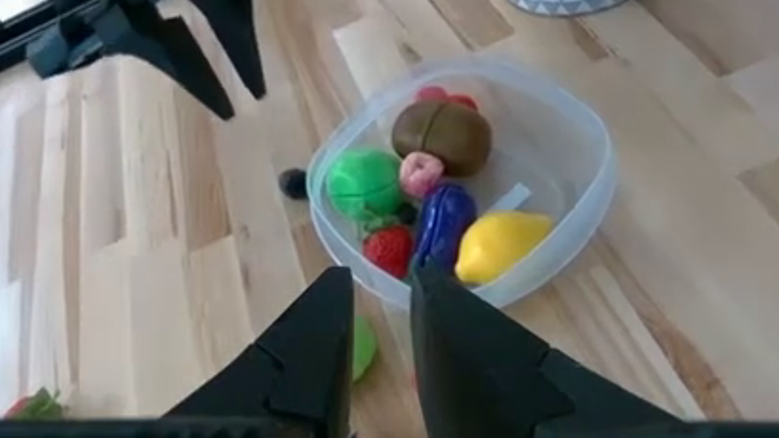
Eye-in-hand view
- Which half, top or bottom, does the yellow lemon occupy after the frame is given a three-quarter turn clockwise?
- top
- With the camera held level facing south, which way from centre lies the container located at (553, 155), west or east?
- west
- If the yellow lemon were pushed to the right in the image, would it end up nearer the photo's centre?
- no
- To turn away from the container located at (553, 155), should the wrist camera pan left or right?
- left
